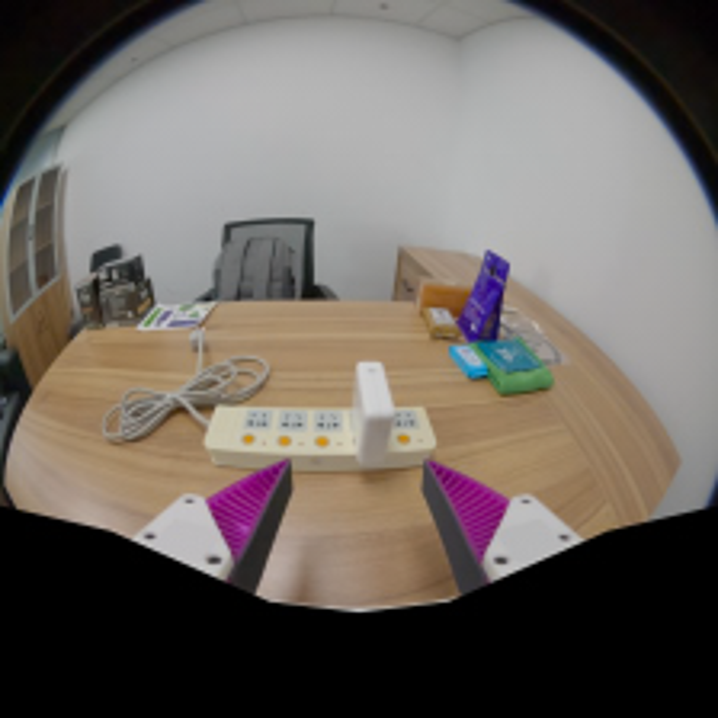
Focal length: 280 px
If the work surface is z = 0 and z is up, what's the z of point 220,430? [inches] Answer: It's 1.4 inches up.
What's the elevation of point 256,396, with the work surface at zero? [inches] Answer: Its height is 0.0 inches.
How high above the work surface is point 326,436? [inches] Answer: It's 1.3 inches up.
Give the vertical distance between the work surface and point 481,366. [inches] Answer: Its height is 0.8 inches.
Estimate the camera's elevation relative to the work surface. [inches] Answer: The camera is at 10.9 inches.
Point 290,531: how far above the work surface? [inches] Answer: It's 0.0 inches up.
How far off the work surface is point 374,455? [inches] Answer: Its height is 2.1 inches.
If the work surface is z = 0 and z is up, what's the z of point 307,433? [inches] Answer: Its height is 1.3 inches.
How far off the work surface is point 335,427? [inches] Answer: Its height is 1.3 inches.
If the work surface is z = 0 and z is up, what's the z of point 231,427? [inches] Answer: Its height is 1.3 inches.
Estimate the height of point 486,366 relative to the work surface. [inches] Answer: Its height is 0.9 inches.
